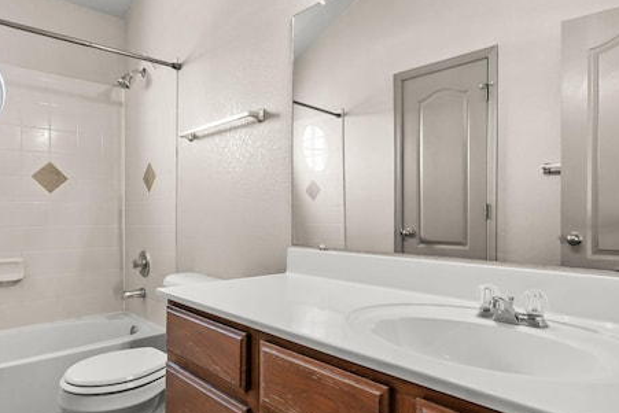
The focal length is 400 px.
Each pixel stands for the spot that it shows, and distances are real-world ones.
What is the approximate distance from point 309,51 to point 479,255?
95 centimetres

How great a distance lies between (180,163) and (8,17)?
143 centimetres

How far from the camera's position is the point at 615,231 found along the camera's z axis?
87 centimetres

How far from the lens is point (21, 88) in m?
2.42

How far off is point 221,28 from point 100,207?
1.58 metres

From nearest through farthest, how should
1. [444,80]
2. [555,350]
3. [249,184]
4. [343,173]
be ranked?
[555,350] < [444,80] < [343,173] < [249,184]

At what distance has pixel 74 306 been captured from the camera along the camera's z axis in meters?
2.58

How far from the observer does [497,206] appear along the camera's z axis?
1011 millimetres

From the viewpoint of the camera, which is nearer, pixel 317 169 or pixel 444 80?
pixel 444 80

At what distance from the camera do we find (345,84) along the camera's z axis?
4.52ft

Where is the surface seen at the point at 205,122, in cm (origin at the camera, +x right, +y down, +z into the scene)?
(-54, -43, 204)

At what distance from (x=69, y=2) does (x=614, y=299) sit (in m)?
3.22

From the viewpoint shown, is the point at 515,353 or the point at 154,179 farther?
the point at 154,179

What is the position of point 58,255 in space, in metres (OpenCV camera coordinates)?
(-1.65, 0.33, 2.54)

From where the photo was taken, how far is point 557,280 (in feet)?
2.90

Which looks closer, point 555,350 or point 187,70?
point 555,350

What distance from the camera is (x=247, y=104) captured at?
1779 millimetres

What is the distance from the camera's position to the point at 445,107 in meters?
1.11

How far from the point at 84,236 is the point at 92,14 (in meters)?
1.53

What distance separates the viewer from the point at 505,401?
482 millimetres

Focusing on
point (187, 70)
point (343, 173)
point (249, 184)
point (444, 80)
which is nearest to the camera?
point (444, 80)

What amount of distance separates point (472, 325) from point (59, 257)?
2619 mm

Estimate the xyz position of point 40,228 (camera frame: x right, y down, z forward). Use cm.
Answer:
(-173, 14, 248)
